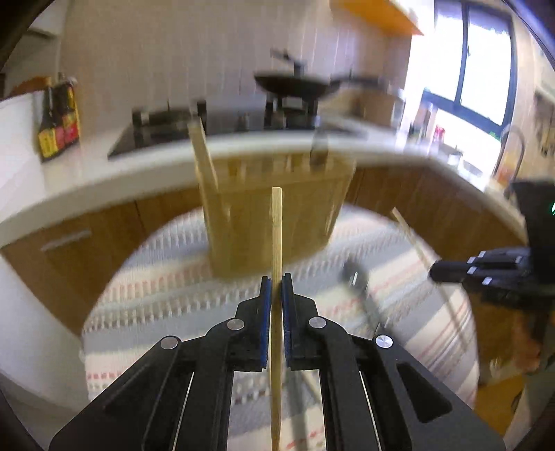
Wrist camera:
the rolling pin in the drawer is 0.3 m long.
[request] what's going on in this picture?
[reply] a black gripper holds a thin wooden stick over a patterned cloth in a kitchen, with a tan utensil holder and a stove behind it and another gripper on the right.
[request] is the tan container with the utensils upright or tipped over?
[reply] it's upright
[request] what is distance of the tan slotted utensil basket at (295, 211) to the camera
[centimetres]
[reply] 24.3
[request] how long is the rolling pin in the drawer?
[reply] 0.3 m
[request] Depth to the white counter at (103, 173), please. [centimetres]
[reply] 25.2
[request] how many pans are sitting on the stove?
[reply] there is one pan on the stove.
